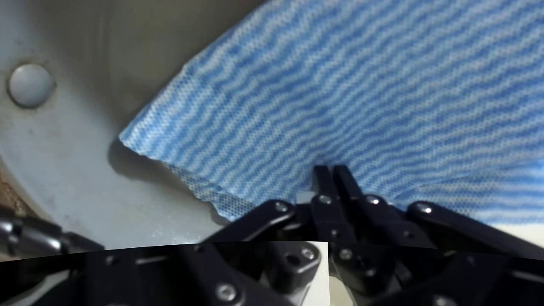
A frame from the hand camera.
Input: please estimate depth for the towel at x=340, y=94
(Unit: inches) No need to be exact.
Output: approx. 6 in
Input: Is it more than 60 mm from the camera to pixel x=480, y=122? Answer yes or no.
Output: yes
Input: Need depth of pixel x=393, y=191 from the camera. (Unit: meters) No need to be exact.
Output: approx. 0.17 m
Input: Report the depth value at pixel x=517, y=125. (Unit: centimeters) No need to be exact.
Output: approx. 14 cm
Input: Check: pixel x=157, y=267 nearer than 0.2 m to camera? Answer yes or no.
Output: yes
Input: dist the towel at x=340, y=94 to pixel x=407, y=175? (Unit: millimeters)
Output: approx. 57 mm
